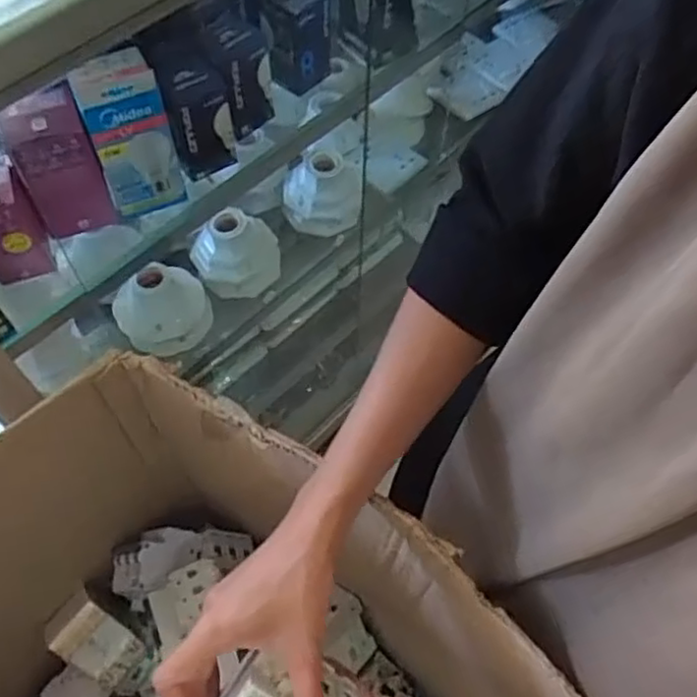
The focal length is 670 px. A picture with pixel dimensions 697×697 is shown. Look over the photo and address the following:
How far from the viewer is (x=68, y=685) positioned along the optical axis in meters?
0.69

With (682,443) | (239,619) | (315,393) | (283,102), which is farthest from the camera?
(315,393)

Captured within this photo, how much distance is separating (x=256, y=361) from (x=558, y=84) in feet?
2.57

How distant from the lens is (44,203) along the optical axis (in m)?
0.56

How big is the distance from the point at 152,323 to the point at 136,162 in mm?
249

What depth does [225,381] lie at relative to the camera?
40.03 inches

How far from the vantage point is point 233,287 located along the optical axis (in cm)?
85.5

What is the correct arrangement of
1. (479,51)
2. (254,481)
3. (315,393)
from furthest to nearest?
(315,393), (479,51), (254,481)

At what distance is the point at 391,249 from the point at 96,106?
0.66 m

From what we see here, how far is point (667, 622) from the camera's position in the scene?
0.28 metres

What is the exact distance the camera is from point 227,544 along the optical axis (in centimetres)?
69.0

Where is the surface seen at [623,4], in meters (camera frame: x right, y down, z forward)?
(0.105, -0.132, 0.267)

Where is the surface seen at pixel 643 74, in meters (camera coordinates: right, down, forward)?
(0.109, -0.102, 0.258)

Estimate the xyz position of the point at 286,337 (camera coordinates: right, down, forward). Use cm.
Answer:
(-9.9, -1.7, 106.9)

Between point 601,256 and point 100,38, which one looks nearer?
point 601,256

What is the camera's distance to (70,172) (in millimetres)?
549

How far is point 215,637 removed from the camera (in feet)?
1.19

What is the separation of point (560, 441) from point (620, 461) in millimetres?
46

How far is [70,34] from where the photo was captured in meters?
0.40

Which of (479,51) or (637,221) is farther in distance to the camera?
(479,51)

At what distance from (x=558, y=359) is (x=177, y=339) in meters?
0.57

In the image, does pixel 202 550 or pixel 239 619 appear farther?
pixel 202 550

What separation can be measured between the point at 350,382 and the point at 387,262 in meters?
0.26
